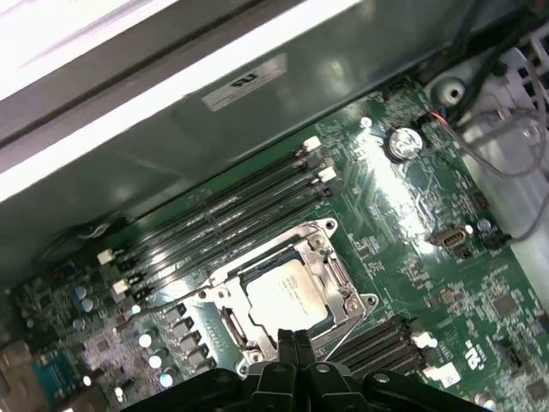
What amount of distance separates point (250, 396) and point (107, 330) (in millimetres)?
162

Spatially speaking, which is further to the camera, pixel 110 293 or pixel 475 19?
pixel 110 293

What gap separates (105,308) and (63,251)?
0.150ft

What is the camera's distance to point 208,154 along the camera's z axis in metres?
0.176

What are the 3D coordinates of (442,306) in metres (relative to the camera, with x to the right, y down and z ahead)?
(0.109, 0.063, 0.219)

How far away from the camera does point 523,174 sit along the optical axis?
0.231 metres

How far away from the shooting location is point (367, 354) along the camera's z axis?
0.215m

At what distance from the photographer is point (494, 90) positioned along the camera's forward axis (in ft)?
0.775

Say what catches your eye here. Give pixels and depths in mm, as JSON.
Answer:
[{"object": "chip", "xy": [283, 296], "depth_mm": 211}]

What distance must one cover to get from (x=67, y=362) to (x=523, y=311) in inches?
11.85

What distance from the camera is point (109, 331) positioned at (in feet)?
0.727

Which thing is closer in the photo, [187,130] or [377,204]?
[187,130]

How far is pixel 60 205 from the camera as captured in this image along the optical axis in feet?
0.461

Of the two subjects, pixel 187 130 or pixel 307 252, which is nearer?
pixel 187 130

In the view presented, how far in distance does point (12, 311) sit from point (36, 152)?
0.202 m

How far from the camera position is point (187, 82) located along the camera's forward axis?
7.2cm

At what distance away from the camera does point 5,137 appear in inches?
2.82

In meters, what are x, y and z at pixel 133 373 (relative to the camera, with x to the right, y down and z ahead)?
(-0.093, 0.107, 0.221)
